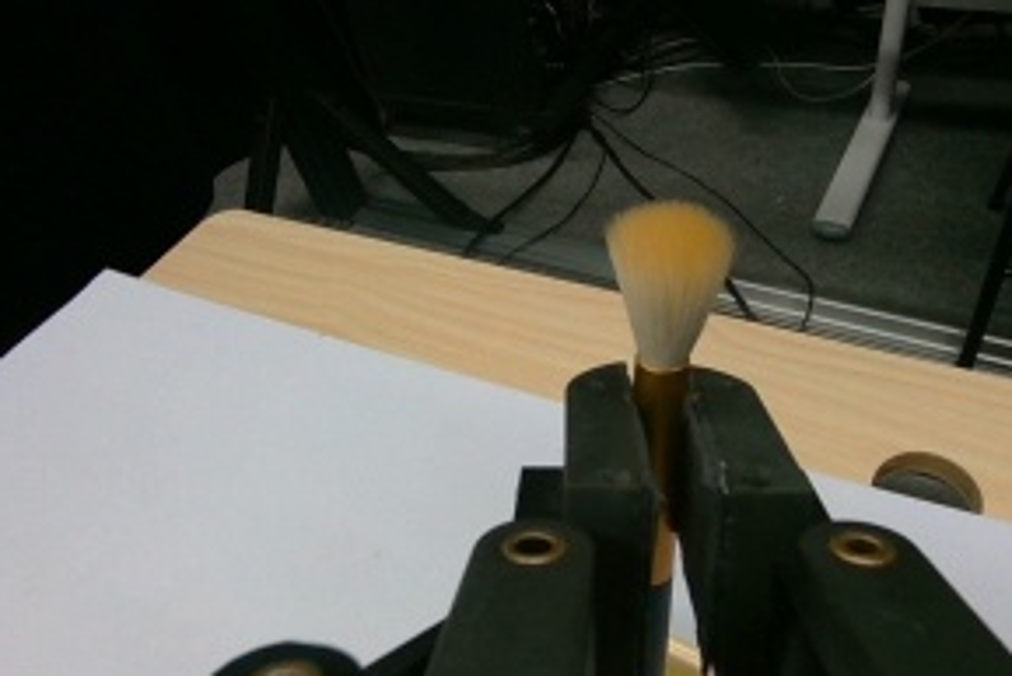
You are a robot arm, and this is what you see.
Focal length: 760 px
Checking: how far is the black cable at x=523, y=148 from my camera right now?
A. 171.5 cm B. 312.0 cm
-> A.
